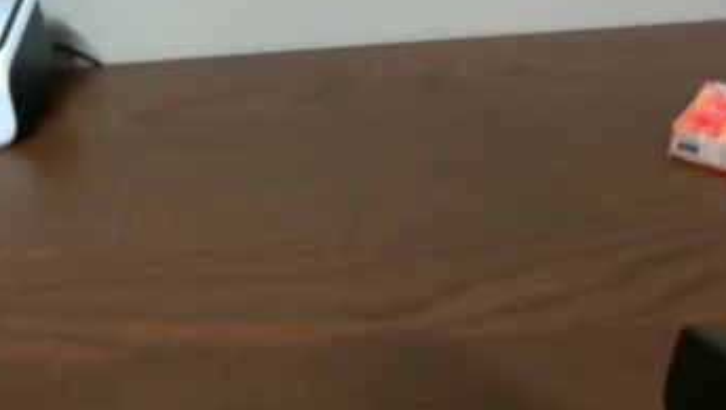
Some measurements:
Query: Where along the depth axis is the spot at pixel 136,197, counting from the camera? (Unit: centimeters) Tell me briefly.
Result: Estimated at 41.9 centimetres.
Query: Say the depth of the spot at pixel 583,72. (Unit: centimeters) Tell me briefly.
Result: About 55.0 centimetres.
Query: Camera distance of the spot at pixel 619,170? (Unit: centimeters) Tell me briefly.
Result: Depth: 43.7 centimetres.
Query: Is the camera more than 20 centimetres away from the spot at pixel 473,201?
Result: Yes.
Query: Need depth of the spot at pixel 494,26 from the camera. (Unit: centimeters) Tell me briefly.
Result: That's 60.8 centimetres.
